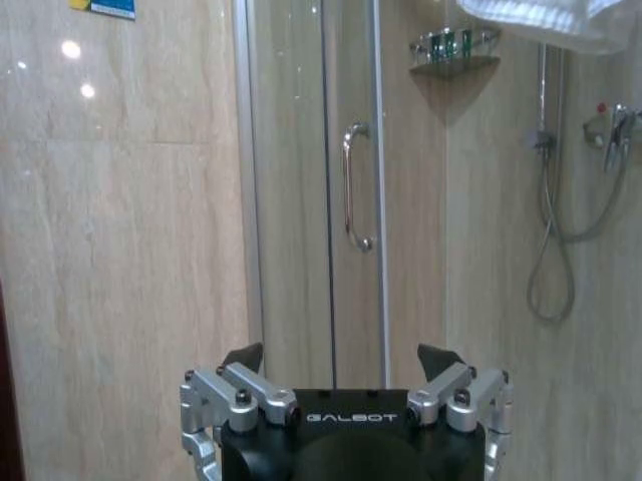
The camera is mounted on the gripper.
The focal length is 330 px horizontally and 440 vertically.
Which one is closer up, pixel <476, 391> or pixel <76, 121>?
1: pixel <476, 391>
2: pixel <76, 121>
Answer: 1
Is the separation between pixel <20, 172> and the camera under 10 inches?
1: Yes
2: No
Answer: 2
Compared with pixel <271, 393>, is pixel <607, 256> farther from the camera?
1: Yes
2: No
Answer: 1
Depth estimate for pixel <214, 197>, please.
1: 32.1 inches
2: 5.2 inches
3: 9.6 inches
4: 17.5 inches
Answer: 1
